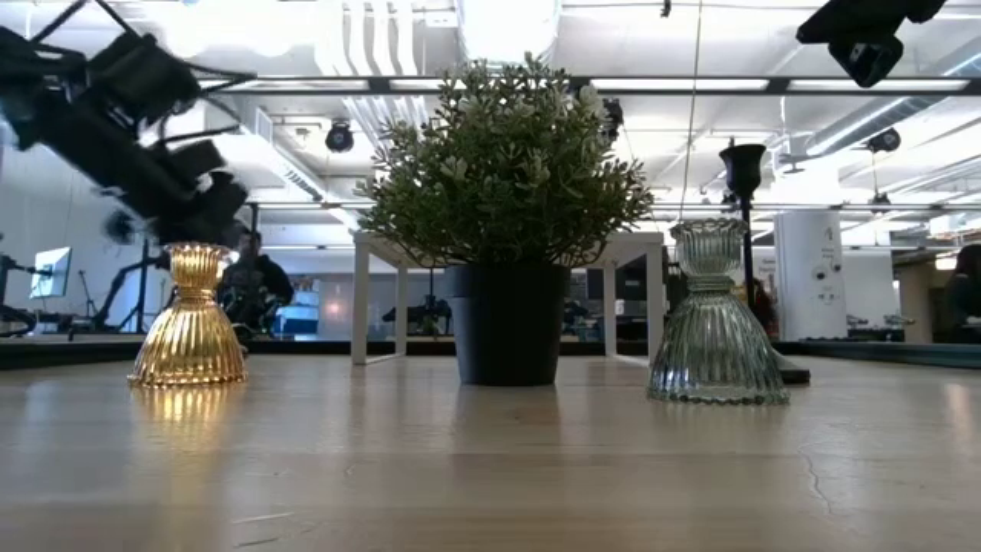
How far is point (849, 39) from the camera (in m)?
0.421
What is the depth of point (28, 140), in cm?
40.7
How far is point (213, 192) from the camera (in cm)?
47.2
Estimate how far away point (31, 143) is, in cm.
40.9
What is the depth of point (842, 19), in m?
0.403
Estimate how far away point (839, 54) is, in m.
0.498
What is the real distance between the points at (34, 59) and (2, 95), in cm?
3.9
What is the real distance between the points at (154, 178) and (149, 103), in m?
0.068
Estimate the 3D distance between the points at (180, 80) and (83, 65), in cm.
7.3
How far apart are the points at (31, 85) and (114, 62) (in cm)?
6.7
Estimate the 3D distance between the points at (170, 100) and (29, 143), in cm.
11.7
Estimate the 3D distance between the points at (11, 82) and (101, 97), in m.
0.064
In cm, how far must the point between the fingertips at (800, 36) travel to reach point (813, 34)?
1.0
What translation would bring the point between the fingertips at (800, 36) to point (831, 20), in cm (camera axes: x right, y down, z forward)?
1.6, -0.5, -1.5
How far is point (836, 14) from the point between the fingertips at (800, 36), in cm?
2.7
